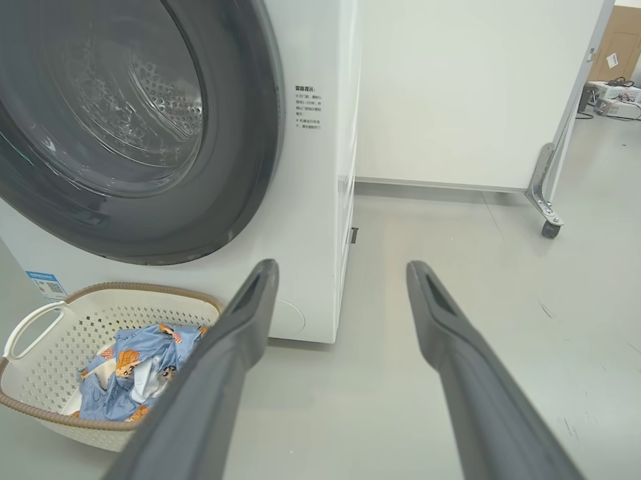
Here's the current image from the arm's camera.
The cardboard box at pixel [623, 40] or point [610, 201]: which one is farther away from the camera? The cardboard box at pixel [623, 40].
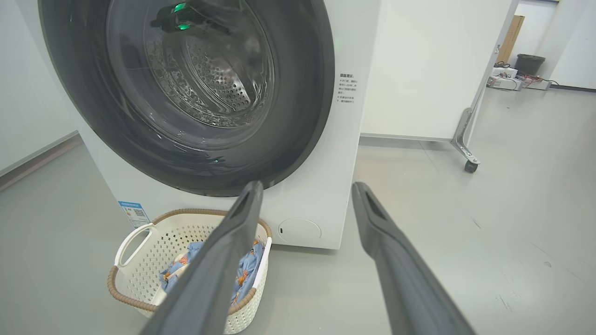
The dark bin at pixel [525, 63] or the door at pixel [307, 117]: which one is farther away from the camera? The dark bin.
